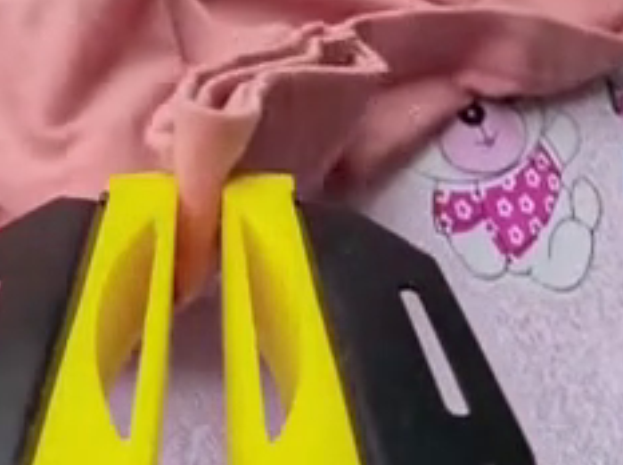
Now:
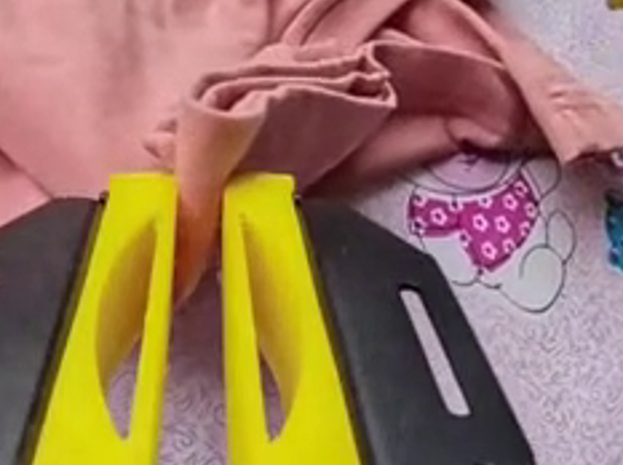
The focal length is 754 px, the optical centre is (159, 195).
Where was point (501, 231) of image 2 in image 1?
[525, 211]
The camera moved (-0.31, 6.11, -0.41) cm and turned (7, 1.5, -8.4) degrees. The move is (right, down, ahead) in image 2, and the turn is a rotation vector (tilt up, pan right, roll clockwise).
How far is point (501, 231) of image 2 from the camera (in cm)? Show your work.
Same point in image 1: (525, 211)
Lens distortion: too large to triangulate
Estimated depth ~ 37.0 cm
